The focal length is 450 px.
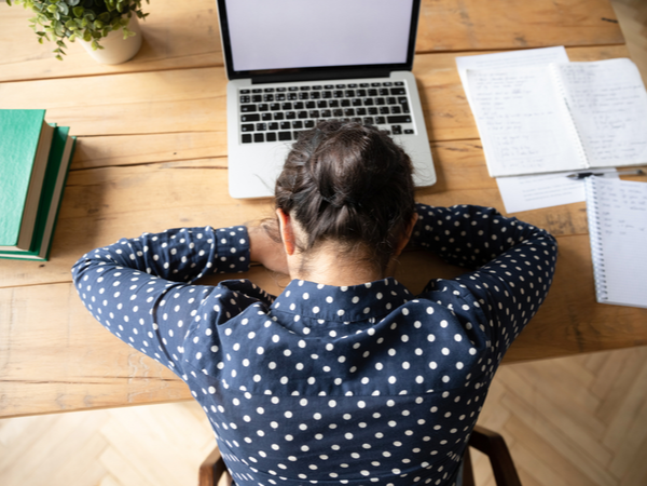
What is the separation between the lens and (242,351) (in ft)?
1.85

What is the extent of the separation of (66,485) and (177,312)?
3.34ft

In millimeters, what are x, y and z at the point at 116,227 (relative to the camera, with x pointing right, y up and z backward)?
(-393, 30, -853)

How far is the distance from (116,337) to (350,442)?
0.44m

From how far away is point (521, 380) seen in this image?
145 cm

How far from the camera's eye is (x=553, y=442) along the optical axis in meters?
1.38

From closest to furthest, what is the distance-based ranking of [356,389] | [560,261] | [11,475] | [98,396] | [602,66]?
[356,389]
[98,396]
[560,261]
[602,66]
[11,475]

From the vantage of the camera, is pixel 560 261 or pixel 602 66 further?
pixel 602 66

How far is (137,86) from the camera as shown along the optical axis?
3.19ft

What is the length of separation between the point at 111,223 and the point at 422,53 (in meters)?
0.77

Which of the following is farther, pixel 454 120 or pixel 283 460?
pixel 454 120

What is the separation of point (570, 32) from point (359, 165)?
0.86m

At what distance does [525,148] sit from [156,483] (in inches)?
52.1

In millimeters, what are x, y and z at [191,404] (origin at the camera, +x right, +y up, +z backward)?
(-413, -504, -1402)

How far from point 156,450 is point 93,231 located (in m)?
0.81

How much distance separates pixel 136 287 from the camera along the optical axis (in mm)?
719

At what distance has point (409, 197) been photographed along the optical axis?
62 cm

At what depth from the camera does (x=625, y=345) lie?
0.79 m

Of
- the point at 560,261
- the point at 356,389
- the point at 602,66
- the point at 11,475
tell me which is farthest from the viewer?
the point at 11,475

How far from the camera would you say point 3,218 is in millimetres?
755

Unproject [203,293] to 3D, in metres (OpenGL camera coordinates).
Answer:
(-0.18, -0.07, -0.66)

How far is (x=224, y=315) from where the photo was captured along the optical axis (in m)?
0.61

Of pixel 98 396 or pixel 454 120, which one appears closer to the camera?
pixel 98 396
